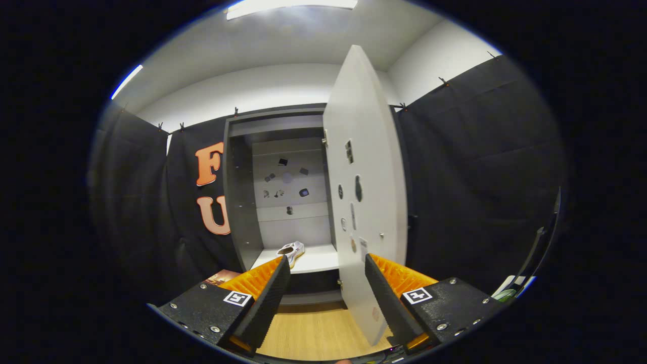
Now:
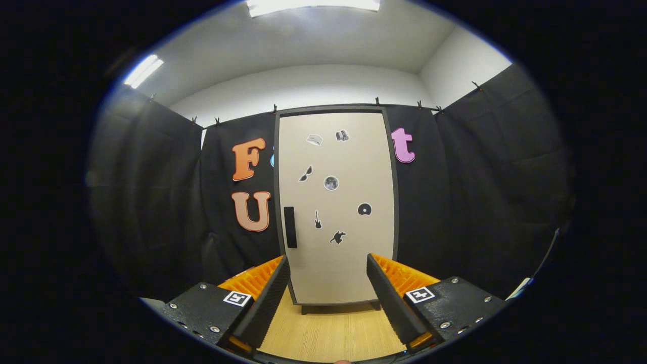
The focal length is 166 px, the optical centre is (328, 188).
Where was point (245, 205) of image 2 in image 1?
[210, 209]
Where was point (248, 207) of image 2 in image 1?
[213, 211]
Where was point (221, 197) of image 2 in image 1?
[187, 203]
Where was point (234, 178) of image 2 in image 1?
[198, 183]
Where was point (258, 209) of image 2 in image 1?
[222, 212]
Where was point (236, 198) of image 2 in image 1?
[201, 203]
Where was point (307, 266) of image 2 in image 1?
hidden
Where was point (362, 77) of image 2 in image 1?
[329, 73]
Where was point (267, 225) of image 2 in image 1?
[231, 229]
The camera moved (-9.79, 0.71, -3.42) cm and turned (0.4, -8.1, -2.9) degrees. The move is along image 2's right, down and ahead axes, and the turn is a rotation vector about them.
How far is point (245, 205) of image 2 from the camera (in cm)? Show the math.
Match in image 1: (210, 209)
Lens distortion: too large to triangulate
Depth ≈ 100.6 cm
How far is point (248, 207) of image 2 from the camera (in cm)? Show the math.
Match in image 1: (213, 211)
Lens distortion: too large to triangulate
Depth ≈ 100.6 cm
